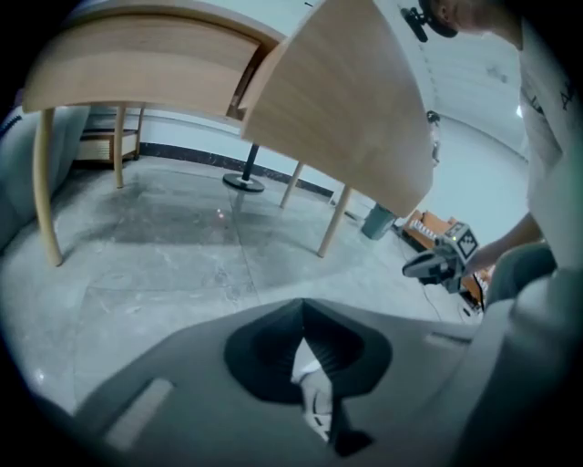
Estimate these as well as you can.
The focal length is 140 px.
Prompt: which one is more distant the surface at (x=188, y=298) or the surface at (x=324, y=176)
Response: surface at (x=324, y=176)

Prompt: Distance of the surface at (x=235, y=255) from the lens? In millimetres, please. A rough figure will do. Just the number.
Response: 359

Prompt: Camera distance of the surface at (x=190, y=137)? In millimetres, please. A rough figure will do. Just the number.
Response: 729

Prompt: What's the camera depth reading for the surface at (x=252, y=261)? In millimetres, please. A rough figure will do. Just the number.
Response: 372

Prompt: Does the surface at (x=271, y=267) appear closer to the camera than the surface at (x=178, y=173) in this picture?
Response: yes

Prompt: Roughly how far is the surface at (x=178, y=173) from the surface at (x=190, y=137) in the actual scene? In millimetres, please. A rough figure will do. Just the number.
Response: 405

